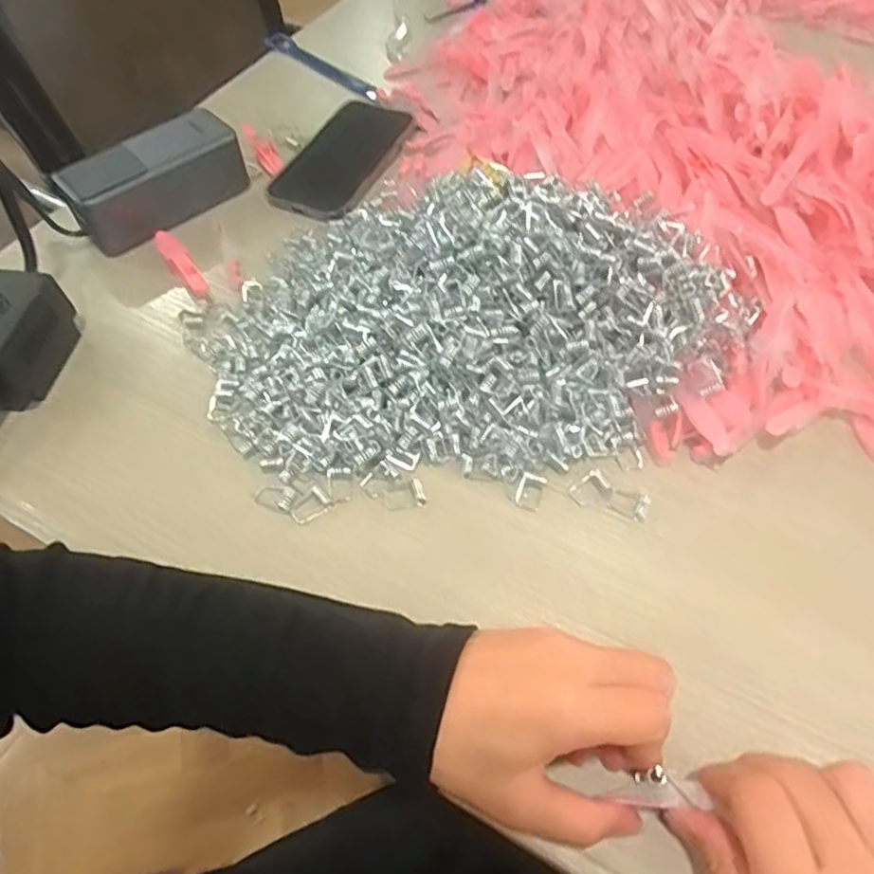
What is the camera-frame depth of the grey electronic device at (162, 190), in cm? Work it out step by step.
Opposite edges: (75, 218), (237, 137)
Actual size across the line of sight ≈ 13.8 cm
Size in pixels = √((237 − 75)² + (218 − 137)²) = 181 px
Focal length ≈ 670 px
Distance from the camera = focal length × actual size / size in pixels = 670 × 13.8 / 181 = 51.1 cm
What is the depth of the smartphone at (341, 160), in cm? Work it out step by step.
Opposite edges: (393, 109), (295, 213)
Actual size across the line of sight ≈ 11.8 cm
Size in pixels = √((393 − 295)² + (213 − 109)²) = 143 px
Distance from the camera = focal length × actual size / size in pixels = 670 × 11.8 / 143 = 55.3 cm
